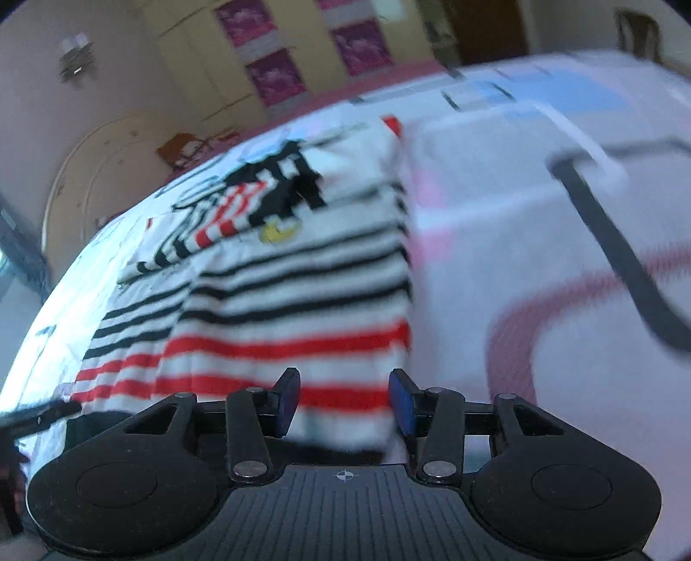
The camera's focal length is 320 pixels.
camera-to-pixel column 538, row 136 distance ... 285 millimeters
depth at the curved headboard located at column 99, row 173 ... 1189 millimeters
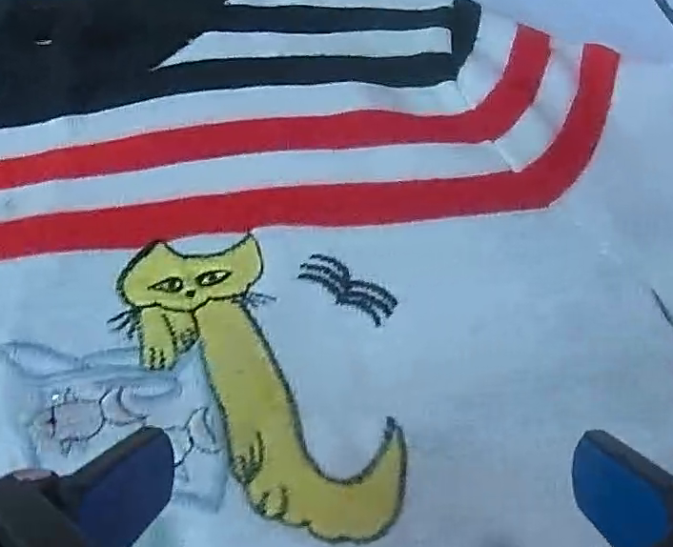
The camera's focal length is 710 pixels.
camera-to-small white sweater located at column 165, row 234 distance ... 227 millimeters
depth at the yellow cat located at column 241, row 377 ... 198 millimeters
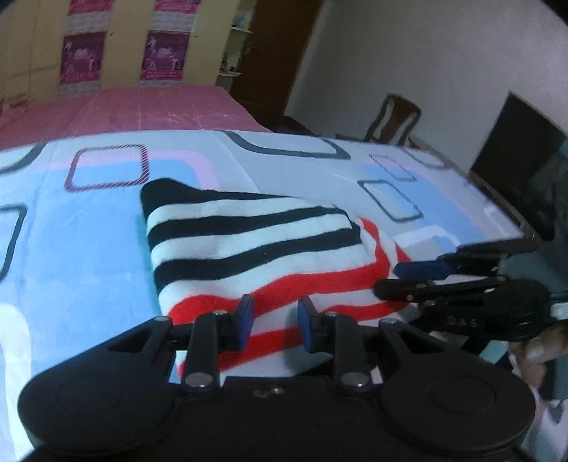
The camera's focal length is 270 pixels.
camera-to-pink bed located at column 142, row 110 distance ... 989 millimeters
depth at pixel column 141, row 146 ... 314 millimeters
